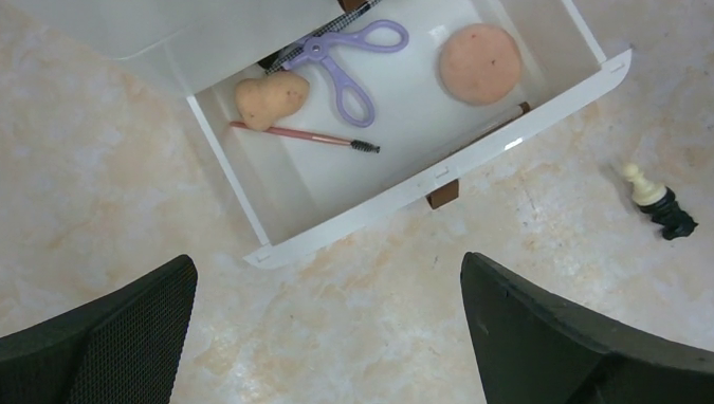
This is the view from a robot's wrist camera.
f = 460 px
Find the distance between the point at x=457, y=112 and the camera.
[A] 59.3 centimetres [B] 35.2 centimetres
[B] 35.2 centimetres
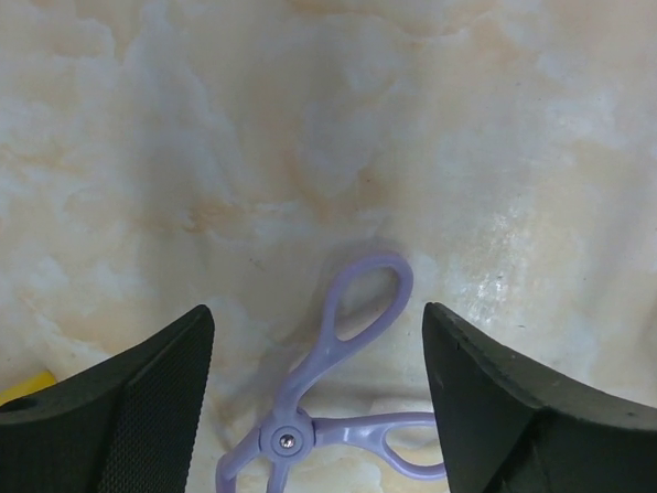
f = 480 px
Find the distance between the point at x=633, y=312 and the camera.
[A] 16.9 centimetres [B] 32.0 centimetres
[A] 16.9 centimetres
